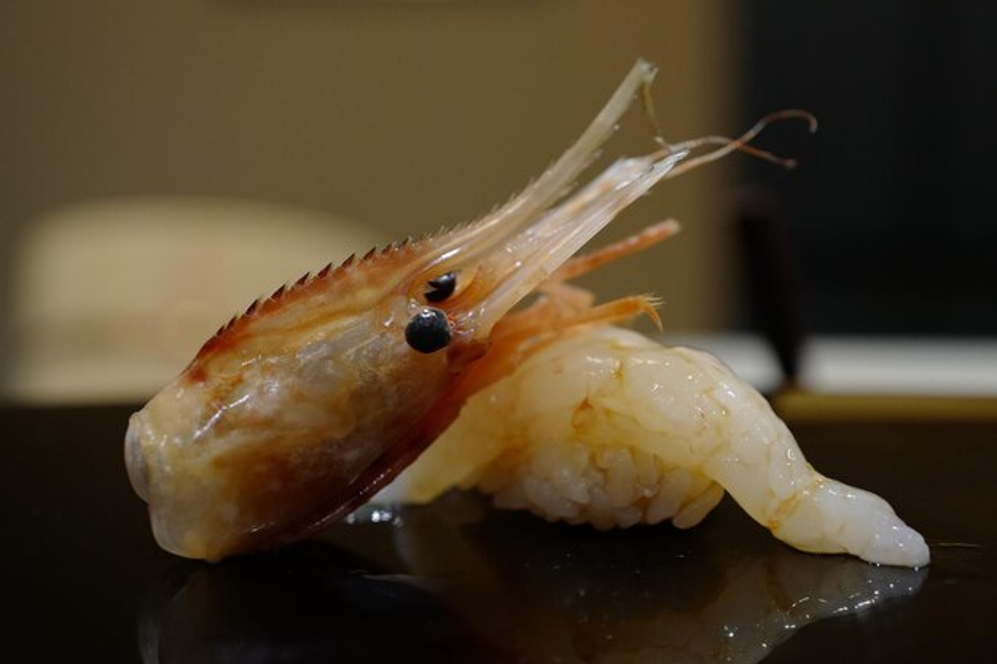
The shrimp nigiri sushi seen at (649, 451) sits 25.5 centimeters from the camera.
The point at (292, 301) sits 24.9 centimeters from the camera.
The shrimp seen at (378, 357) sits 24.8 centimeters from the camera.
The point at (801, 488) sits 24.5 centimeters from the camera.
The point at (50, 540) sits 25.9 centimeters from the camera.
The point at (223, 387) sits 24.5 centimeters from the camera.
